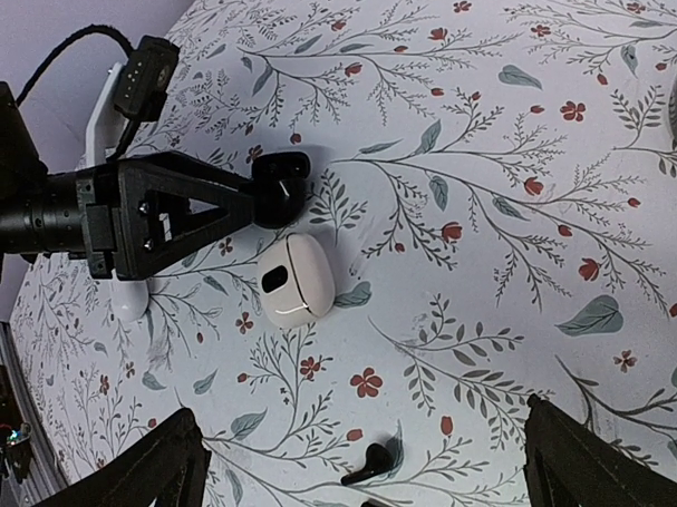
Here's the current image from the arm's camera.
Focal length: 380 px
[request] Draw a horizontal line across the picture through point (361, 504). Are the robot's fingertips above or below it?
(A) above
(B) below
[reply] A
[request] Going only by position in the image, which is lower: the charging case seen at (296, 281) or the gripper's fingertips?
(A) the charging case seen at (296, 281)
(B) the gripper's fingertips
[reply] B
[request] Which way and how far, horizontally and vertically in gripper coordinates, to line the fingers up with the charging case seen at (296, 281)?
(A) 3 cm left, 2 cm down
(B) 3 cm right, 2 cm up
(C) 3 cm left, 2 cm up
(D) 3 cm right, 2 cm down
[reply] A
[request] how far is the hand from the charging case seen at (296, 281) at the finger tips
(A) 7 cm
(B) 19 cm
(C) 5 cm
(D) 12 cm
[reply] D
